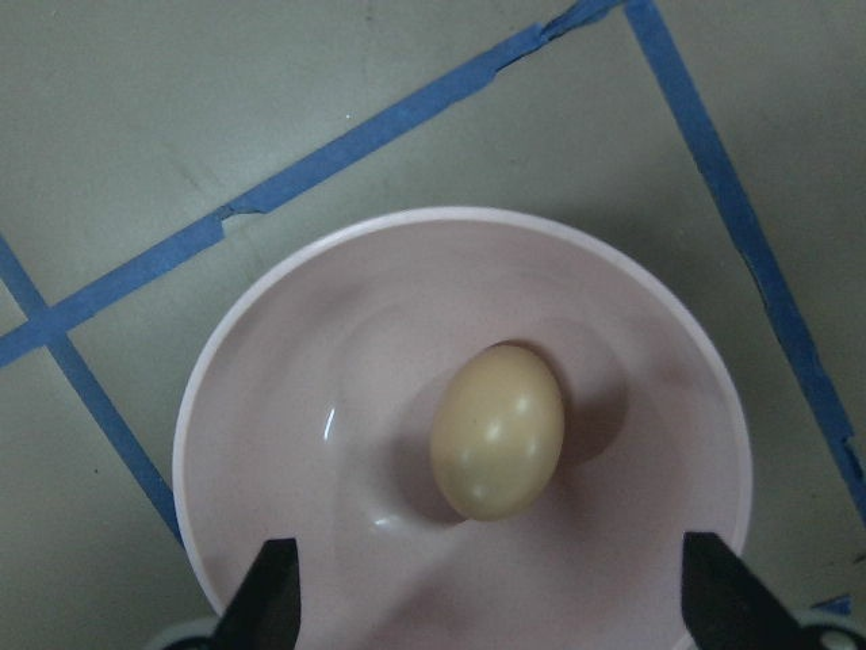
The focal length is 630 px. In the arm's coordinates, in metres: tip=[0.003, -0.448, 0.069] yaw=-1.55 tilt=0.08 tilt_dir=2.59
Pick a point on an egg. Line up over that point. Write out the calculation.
Egg: at (501, 413)
Going straight down, the gripper lands at: (482, 493)
Gap right in the image ~ 0.006 m
Gap up in the image ~ 0.024 m
Image right, in the arm's axes = (cos(yaw), sin(yaw)) = (cos(-1.55), sin(-1.55)) = (0.021, -1.000)
Image up, in the arm's axes = (-sin(yaw), cos(yaw)) = (1.000, 0.021)
Move = gap right * image right + gap up * image up = 0.006 * (0.021, -1.000) + 0.024 * (1.000, 0.021) = (0.024, -0.005) m
New position = tip + move = (0.003, -0.448) + (0.024, -0.005) = (0.027, -0.453) m
Distance to move = sqrt(0.024**2 + (-0.005)**2) = 0.025 m
Lined up before moving (within 0.02 m)? 0.025 >= 0.02, so no
